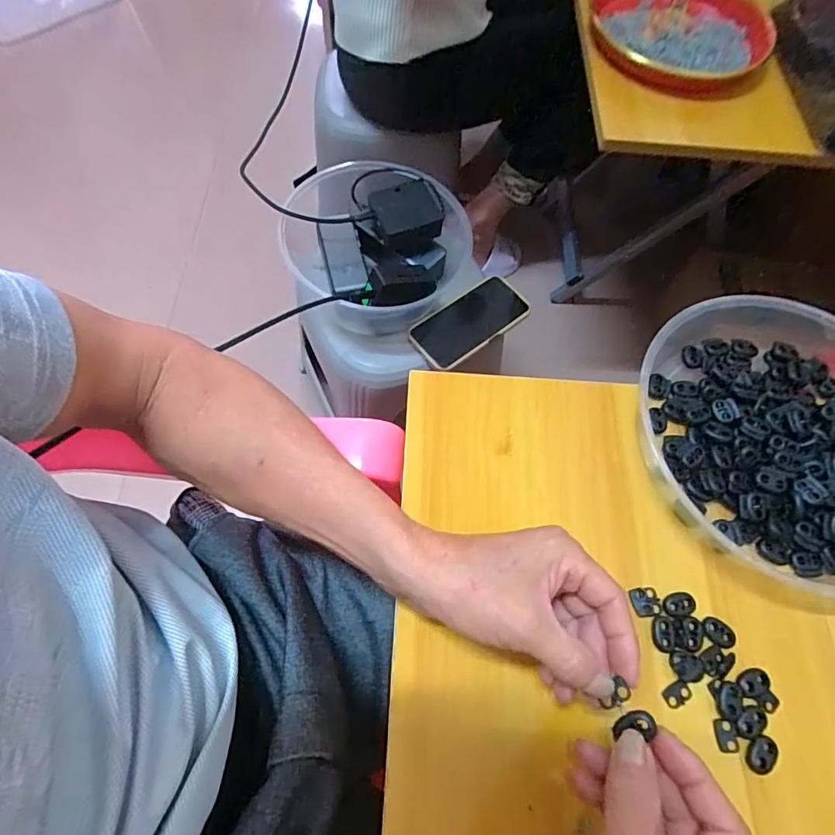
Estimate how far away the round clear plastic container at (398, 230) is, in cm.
63.5
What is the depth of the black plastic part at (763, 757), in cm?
29.6
